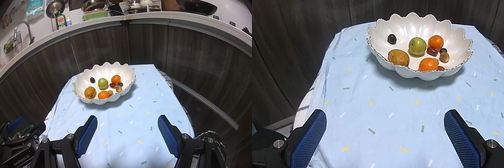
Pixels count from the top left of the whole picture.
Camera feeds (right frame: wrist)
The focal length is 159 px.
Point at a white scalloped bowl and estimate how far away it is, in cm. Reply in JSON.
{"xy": [461, 46], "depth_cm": 40.6}
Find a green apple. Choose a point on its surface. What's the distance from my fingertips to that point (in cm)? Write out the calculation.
Where the fingertips would meet: pixel (385, 108), depth ≈ 13.1 cm
Green apple: pixel (416, 46), depth ≈ 40.6 cm
Ahead = object depth - fingertip depth = 40.6 - 13.1 = 27.5 cm
Right of the fingertips ≈ 8.3 cm
Down from the fingertips ≈ -9.0 cm
Total distance = √(ahead² + right² + down²) = √(27.5² + 8.3² + (-9.0)²) = 30.1 cm
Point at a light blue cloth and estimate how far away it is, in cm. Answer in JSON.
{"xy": [412, 124], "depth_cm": 28.2}
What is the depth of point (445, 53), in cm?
39.8
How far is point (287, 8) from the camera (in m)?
0.444
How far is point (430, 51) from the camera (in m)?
0.425
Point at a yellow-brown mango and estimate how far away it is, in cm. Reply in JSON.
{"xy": [398, 57], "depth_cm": 36.6}
